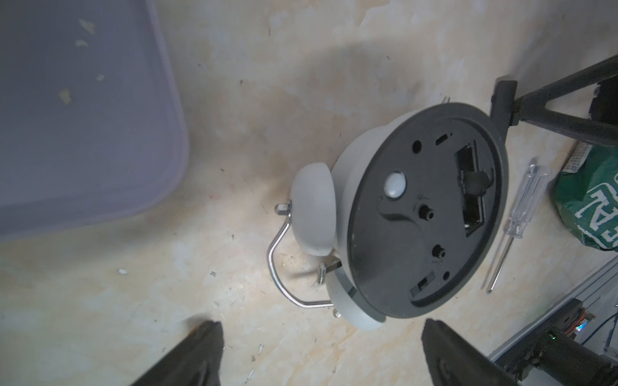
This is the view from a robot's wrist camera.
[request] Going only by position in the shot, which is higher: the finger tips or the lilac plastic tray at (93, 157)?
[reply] The lilac plastic tray at (93, 157)
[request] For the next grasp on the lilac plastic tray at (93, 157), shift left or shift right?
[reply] Left
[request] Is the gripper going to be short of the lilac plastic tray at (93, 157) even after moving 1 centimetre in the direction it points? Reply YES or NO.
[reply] YES
